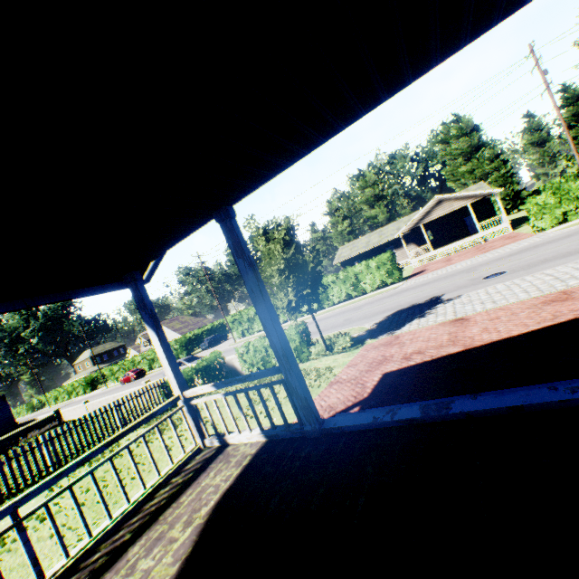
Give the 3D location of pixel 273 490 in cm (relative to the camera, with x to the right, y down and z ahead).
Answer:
(-18, 232, 334)

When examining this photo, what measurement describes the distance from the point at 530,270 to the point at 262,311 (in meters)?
14.6

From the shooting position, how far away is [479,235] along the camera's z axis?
31531mm

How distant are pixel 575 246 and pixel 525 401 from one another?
16.3 metres

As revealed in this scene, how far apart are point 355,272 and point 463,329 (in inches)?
776

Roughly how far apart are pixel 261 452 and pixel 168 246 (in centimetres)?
354

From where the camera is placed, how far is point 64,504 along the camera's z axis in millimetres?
6273

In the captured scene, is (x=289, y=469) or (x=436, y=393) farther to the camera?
(x=436, y=393)

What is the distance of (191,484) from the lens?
423 cm

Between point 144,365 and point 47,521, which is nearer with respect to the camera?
point 47,521

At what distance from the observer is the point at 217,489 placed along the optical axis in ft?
12.5

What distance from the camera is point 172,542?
3199 mm

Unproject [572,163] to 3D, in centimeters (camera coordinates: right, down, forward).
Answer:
(5032, -2246, 5153)

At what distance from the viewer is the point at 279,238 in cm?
1216

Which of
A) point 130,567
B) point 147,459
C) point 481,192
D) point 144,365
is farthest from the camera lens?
point 144,365

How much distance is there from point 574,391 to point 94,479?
5.74m

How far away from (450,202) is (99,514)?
121 ft

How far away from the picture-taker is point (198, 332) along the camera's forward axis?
55.9 meters

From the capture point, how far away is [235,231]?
4.11 metres

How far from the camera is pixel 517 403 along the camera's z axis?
2947 mm

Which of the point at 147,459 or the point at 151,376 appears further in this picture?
the point at 151,376

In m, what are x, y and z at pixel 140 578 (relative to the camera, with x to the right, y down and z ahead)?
(-1.48, 2.87, 2.88)

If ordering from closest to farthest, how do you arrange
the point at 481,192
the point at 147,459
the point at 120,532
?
the point at 120,532 → the point at 147,459 → the point at 481,192
